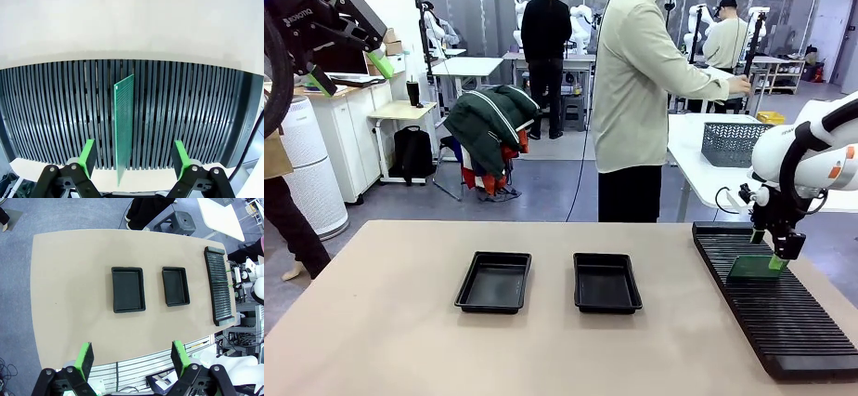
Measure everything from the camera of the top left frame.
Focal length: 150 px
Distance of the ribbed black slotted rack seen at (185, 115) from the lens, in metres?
It's about 0.209 m away.

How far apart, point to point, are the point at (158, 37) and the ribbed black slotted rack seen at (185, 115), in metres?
About 0.119 m.

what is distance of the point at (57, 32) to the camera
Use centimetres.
Estimated at 18.1 cm.

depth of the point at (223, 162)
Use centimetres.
The point at (223, 162) sits about 22.6 cm away.

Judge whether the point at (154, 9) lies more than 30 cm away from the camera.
no

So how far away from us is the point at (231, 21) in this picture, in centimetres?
18.0 cm.

